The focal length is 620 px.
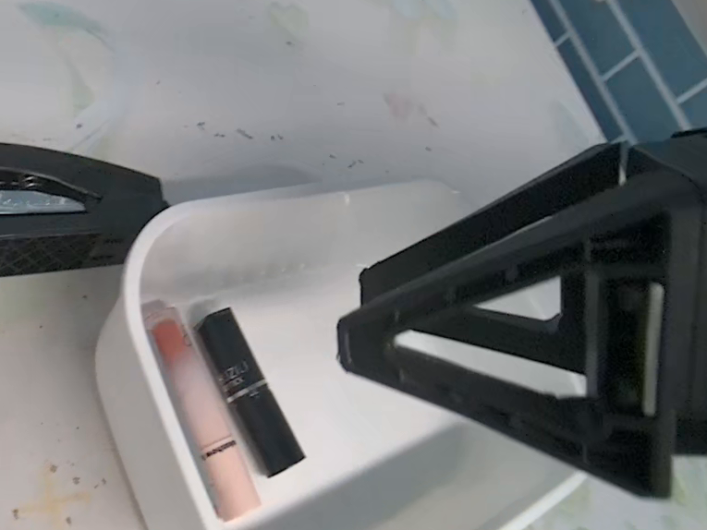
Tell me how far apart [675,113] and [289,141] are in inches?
18.95

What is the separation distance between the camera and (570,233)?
0.562 ft

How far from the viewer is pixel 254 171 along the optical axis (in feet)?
1.25

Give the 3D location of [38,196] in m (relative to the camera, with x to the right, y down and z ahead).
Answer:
(-0.133, -0.029, 0.246)

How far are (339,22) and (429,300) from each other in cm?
38.0

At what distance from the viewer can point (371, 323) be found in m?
0.20

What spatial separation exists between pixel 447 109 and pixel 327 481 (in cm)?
34.9

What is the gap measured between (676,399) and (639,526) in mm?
378

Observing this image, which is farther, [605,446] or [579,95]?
[579,95]

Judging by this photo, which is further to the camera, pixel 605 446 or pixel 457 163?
pixel 457 163

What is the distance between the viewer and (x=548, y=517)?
423 millimetres

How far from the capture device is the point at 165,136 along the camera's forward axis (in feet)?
1.13

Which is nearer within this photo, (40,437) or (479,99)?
(40,437)

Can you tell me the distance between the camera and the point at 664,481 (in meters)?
0.16

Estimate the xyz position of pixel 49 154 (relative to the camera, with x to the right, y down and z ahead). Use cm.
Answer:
(-13.0, -4.6, 25.1)

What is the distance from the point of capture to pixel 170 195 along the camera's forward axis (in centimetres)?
32.7

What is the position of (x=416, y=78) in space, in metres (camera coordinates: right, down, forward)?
(0.041, -0.137, 0.566)

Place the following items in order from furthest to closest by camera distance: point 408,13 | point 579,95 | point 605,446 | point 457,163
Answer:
point 579,95 > point 408,13 > point 457,163 > point 605,446

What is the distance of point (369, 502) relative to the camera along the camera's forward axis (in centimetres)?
32.5

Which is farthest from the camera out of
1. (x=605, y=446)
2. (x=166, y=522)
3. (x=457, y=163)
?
(x=457, y=163)

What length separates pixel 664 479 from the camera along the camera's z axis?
15.7 centimetres

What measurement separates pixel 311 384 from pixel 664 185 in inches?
8.01
